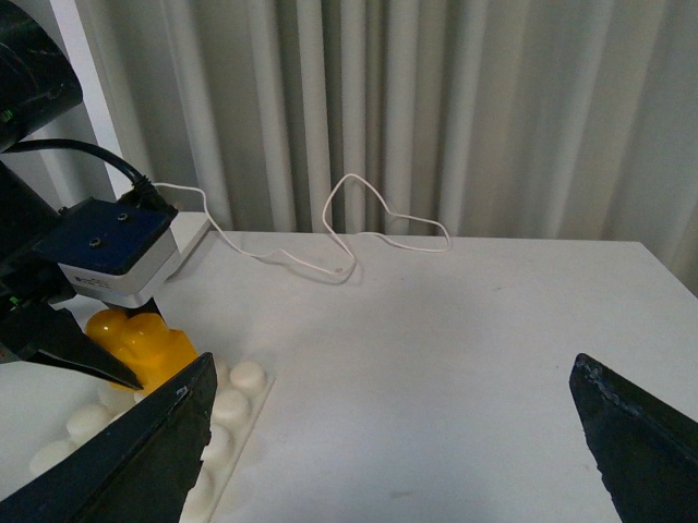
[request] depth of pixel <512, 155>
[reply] approximately 570 millimetres
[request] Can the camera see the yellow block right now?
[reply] yes
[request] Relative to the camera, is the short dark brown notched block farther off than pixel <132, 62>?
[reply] I can't answer that: there isn't a short dark brown notched block in the photo.
